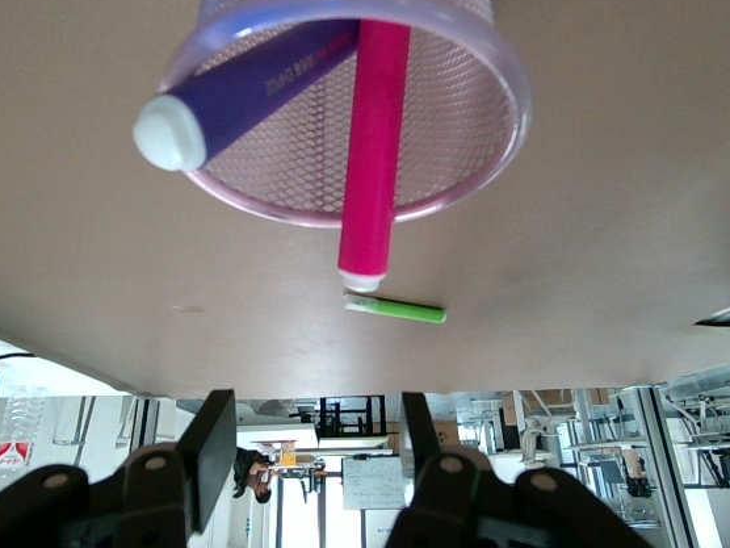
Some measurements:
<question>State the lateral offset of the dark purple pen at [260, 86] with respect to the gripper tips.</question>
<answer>Best guess: 10 mm to the left.</answer>
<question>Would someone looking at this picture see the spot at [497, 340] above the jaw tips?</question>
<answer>Yes.</answer>
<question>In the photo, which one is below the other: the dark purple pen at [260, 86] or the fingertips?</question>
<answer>In the photo, the fingertips are below the dark purple pen at [260, 86].</answer>
